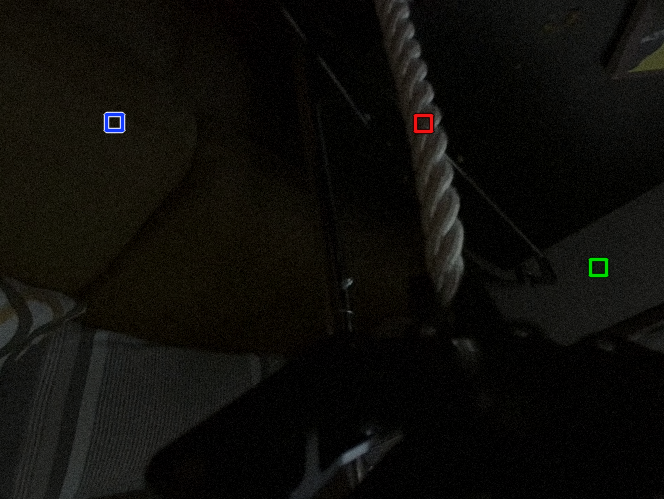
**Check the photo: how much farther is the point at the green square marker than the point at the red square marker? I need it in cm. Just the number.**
87.0

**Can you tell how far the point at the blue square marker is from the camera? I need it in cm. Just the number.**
60.6

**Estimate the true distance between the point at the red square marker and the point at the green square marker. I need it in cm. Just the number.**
102.1

